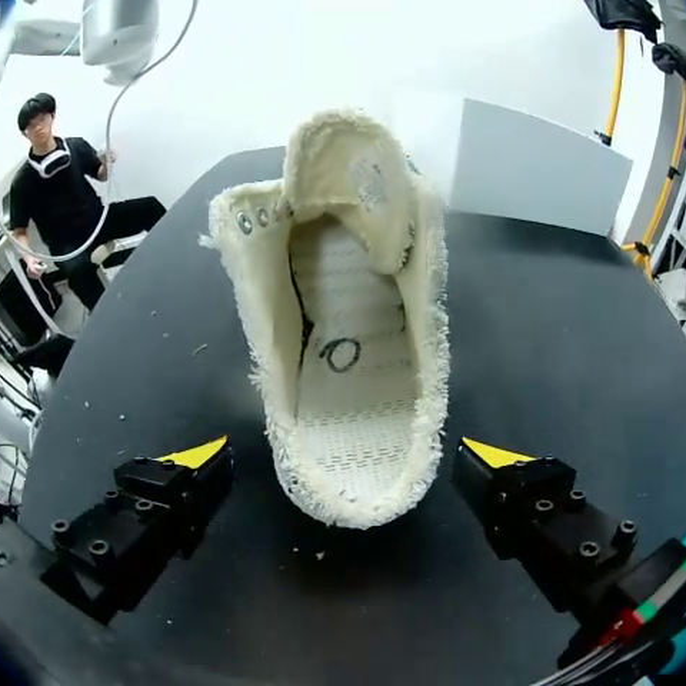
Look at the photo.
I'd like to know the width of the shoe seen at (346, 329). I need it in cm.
about 8.0 cm

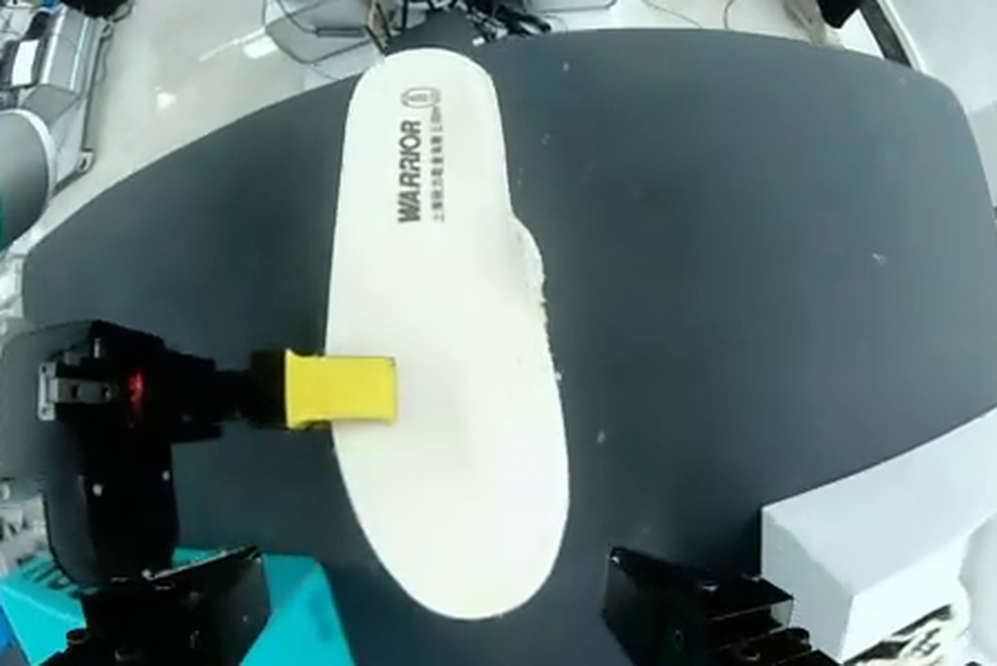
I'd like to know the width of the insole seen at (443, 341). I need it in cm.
about 8.2 cm

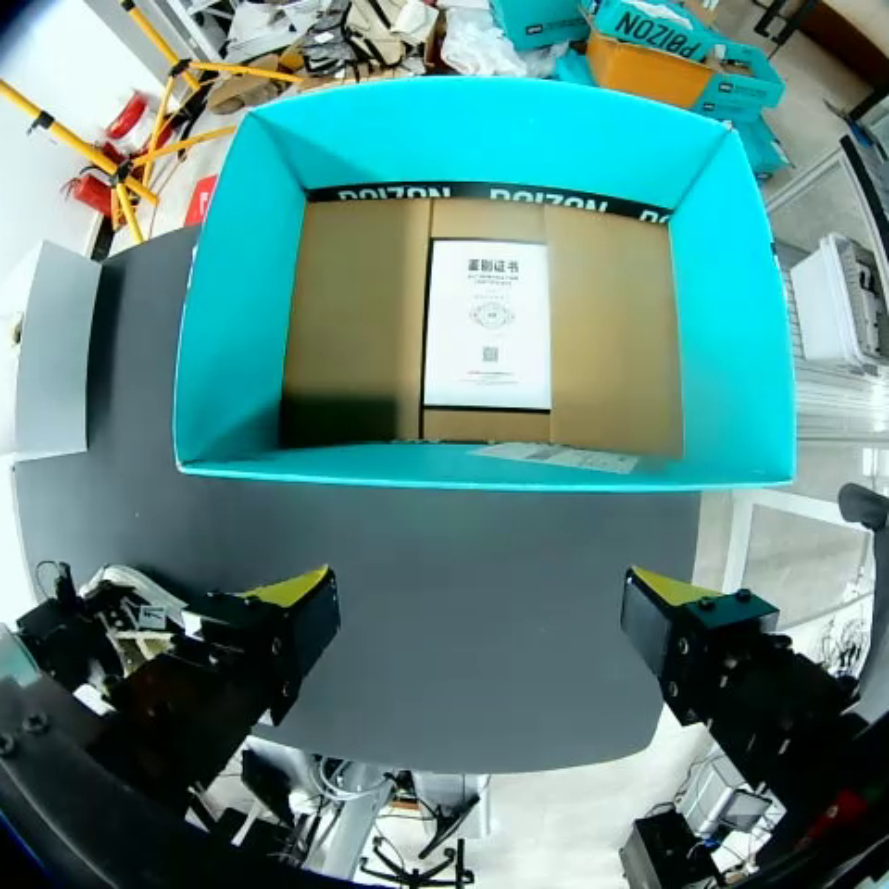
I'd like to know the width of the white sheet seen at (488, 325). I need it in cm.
about 11.2 cm

